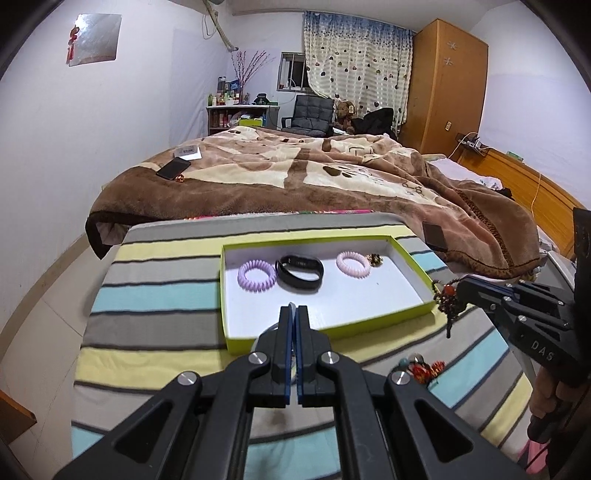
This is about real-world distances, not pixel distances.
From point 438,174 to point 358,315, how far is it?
1.319m

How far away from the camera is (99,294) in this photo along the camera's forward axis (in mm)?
232

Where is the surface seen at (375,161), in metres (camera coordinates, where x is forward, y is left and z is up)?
(1.051, -0.430, 0.475)

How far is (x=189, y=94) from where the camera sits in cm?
164.5

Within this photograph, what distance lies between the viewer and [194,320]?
237 millimetres

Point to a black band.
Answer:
(299, 273)

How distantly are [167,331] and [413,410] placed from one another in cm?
24.8

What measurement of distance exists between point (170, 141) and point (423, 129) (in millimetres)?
2259

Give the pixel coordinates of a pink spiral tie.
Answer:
[352, 264]

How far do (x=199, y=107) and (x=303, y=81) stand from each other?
1.227 meters

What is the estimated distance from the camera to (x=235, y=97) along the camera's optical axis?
213.5cm

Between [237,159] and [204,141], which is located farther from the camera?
[204,141]

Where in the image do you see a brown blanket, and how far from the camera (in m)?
[296,185], 0.748 m

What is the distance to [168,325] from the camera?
224 millimetres

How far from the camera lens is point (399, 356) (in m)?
0.222

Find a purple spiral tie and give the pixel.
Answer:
[257,276]

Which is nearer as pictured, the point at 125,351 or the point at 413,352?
the point at 125,351

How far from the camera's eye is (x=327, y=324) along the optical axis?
25.3 centimetres

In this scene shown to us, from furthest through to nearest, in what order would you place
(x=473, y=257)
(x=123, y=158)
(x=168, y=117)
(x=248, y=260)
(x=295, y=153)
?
(x=168, y=117) > (x=123, y=158) > (x=295, y=153) > (x=473, y=257) > (x=248, y=260)

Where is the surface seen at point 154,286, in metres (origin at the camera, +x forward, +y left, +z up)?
(0.266, 0.188, -0.044)

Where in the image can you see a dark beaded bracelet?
[448, 299]

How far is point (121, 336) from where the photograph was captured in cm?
19.6

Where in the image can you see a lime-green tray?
[332, 332]
